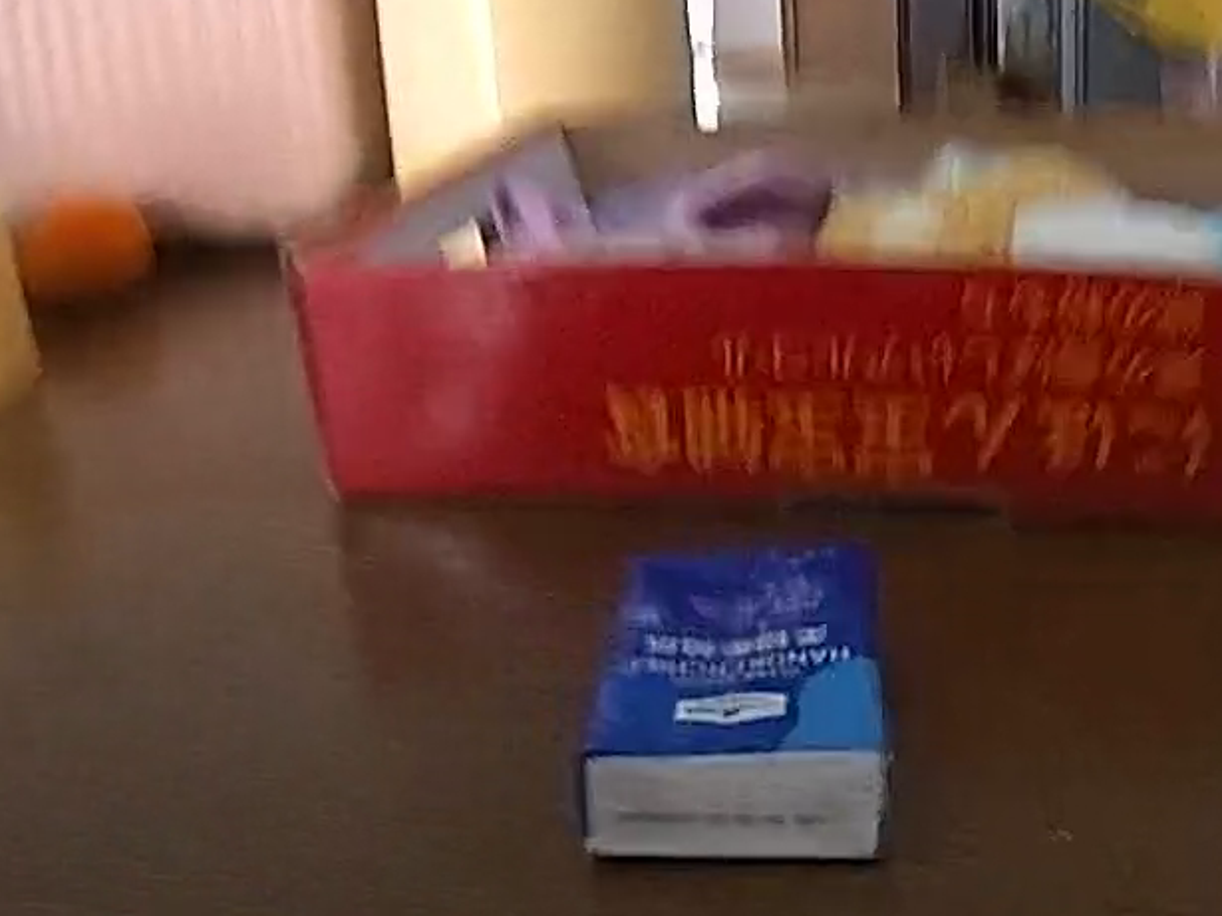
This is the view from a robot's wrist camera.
Horizontally, relative to the red cardboard box at [926, 412], is the blue tissue pack left or right in the picture? Answer: left
For moving the blue tissue pack to the red cardboard box at [926, 412], state the direction in the image: up or down. Answer: up
Fingers open to 1 in. Is the blue tissue pack too wide for them? Write 1 for yes and 0 for no. Answer: 1
